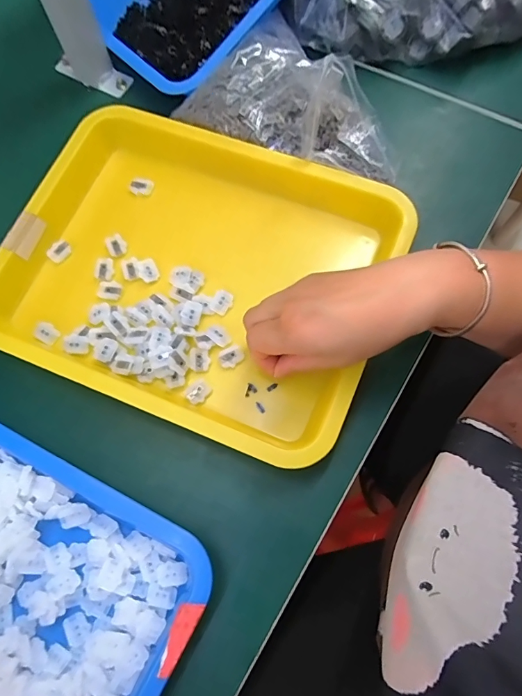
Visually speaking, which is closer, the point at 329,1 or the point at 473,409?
the point at 473,409

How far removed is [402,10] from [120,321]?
1.416 feet

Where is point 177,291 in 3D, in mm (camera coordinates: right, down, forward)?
(-76, -47, 385)

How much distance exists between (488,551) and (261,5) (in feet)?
1.787

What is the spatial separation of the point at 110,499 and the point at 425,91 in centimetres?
51.5

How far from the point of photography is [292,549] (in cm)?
30.6

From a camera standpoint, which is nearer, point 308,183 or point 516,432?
point 516,432

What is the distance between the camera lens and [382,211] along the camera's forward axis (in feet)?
1.298

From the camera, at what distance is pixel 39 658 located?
27.2cm

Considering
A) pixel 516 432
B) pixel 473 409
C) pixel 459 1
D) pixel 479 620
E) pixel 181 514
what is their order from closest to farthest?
pixel 479 620 < pixel 516 432 < pixel 473 409 < pixel 181 514 < pixel 459 1

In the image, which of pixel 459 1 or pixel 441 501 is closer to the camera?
pixel 441 501

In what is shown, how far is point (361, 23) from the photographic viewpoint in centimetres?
48.3

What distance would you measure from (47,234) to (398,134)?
358 millimetres

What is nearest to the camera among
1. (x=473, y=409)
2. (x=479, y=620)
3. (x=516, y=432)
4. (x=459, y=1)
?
(x=479, y=620)

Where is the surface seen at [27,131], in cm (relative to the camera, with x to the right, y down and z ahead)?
(-26.9, -24.2, 51.0)

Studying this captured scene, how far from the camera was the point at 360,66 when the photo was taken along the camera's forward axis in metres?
0.507

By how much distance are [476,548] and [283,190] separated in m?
0.339

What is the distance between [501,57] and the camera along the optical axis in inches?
19.78

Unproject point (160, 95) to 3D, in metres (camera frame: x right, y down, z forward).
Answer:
(-0.103, -0.253, 0.462)

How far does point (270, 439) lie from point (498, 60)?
19.22 inches

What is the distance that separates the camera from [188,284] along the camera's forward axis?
0.386 m

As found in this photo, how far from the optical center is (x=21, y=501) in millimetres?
304

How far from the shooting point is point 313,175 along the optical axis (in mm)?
407
